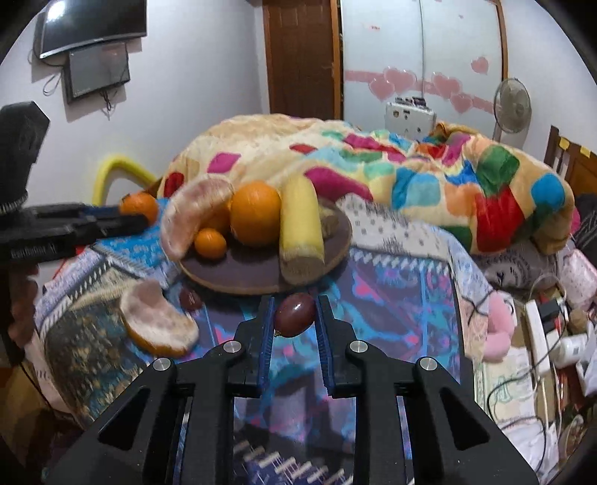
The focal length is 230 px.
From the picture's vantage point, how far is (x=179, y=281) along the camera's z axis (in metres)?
0.218

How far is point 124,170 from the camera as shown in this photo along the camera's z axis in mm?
1046

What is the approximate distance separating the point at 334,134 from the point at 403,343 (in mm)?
818

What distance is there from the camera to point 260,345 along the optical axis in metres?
0.082

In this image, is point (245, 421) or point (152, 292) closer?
point (245, 421)

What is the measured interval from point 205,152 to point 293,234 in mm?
633

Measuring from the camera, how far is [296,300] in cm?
11.3

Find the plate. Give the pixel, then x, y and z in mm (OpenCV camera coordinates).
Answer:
[238, 279], at (-47, 29, 200)

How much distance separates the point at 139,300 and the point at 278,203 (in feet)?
0.529

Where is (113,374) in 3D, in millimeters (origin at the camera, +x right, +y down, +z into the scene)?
(-147, 105, 125)

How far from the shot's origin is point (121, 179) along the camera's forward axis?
1041 mm

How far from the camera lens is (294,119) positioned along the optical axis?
928mm

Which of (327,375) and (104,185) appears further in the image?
(104,185)

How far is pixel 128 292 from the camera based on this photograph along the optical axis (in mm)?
182

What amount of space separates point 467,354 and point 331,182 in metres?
0.370

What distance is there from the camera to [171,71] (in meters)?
1.102

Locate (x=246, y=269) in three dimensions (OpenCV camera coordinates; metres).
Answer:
(-0.044, 0.021, 0.217)

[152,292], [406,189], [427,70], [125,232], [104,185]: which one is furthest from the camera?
[427,70]
